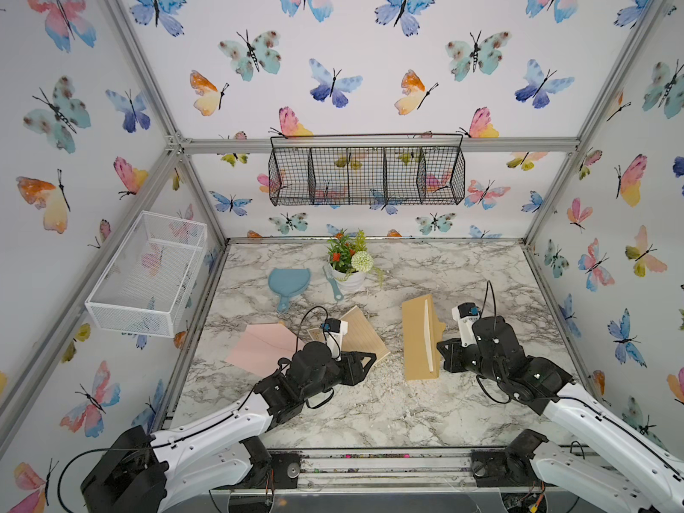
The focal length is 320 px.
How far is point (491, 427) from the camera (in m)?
0.819
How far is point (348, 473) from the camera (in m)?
0.764
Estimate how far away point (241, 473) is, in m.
0.616
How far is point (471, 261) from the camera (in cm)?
118.0
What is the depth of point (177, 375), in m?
0.956
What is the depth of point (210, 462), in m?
0.566
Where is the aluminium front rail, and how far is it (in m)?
(434, 470), 0.766 m
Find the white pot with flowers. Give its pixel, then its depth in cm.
(349, 260), 96.9 cm
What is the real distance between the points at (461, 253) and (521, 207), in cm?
26.6
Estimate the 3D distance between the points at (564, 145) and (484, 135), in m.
0.237
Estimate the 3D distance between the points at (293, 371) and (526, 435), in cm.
50.8
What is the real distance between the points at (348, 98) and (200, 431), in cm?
84.0
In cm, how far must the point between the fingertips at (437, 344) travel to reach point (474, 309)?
14.4
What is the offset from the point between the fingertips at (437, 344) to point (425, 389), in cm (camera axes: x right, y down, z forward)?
-1.2, 14.5, 9.7
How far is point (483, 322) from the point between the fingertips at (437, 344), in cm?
19.5
